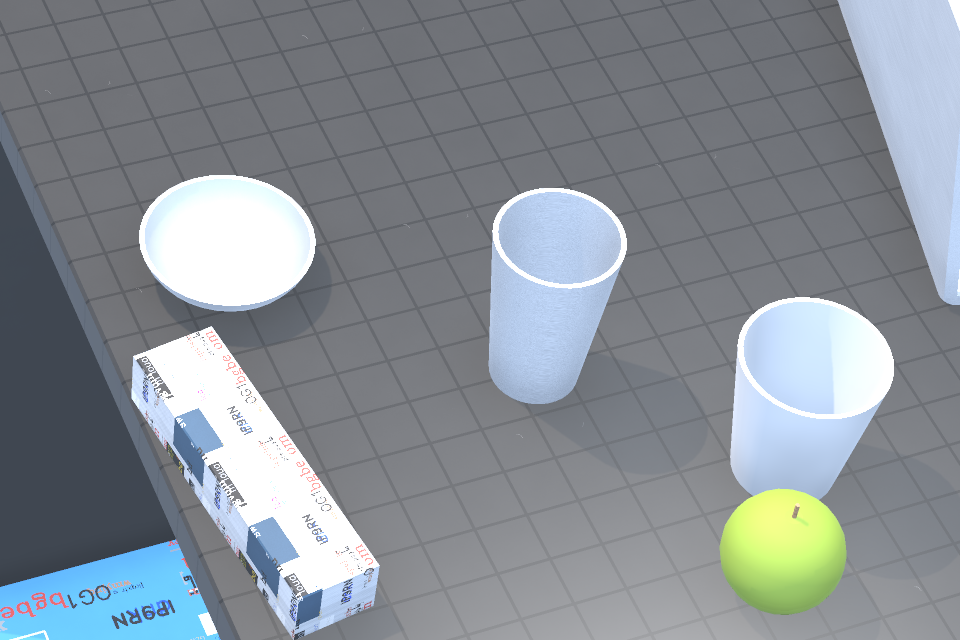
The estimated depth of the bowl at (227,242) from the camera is 1.76 meters.
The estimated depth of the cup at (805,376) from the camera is 1.69 meters.
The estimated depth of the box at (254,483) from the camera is 1.60 meters.
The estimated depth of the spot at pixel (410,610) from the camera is 1.61 meters.
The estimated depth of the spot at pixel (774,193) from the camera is 1.84 meters.
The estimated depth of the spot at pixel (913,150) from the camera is 1.80 meters.
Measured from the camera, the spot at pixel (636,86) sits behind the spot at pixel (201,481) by 0.26 meters.
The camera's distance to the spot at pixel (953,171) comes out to 1.70 meters.
